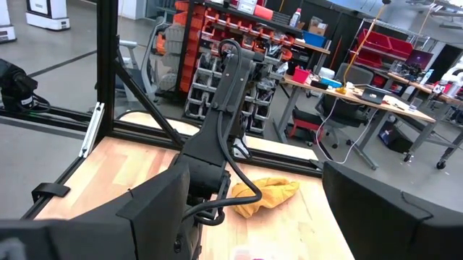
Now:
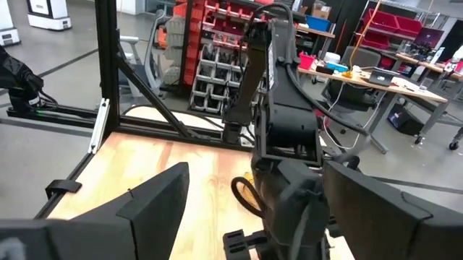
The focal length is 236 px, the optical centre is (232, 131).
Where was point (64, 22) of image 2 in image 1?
[63, 23]
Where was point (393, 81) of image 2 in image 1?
[384, 99]
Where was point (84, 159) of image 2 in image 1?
[74, 163]
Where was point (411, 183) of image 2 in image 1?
hidden
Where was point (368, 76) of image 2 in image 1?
[361, 93]
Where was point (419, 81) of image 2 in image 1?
[409, 100]
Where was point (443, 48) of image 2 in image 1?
[432, 70]
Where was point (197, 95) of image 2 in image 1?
[193, 103]
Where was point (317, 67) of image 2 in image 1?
[312, 81]
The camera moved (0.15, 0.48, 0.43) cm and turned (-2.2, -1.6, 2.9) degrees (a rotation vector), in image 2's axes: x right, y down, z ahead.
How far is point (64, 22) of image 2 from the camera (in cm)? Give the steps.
Same point in image 1: (63, 23)
Lens distortion: small
With the camera's turn undone = (63, 23) rotated by (2.2, 1.6, -2.9) degrees = (65, 23)
Parallax in x = 65 - 64 = 1 px, too small to triangulate
Estimated depth ≈ 403.7 cm
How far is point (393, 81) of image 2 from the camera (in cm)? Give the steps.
Same point in image 1: (384, 99)
Lens distortion: small
With the camera's turn undone = (384, 99) rotated by (2.2, 1.6, -2.9) degrees = (392, 81)
Parallax in x = 392 - 393 = -1 px, too small to triangulate
Estimated depth ≈ 262.2 cm
